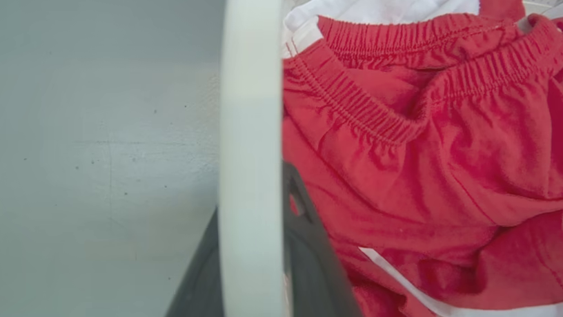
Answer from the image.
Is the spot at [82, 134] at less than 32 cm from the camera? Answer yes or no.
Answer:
Yes.
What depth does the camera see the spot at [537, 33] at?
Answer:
Approximately 16.4 cm.
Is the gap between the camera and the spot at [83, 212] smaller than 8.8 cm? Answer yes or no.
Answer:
No.
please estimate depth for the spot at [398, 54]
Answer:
Approximately 16.9 cm.
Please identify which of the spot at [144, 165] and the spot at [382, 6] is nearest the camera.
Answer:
The spot at [382, 6].
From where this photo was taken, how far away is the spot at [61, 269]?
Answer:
Approximately 19.7 cm.
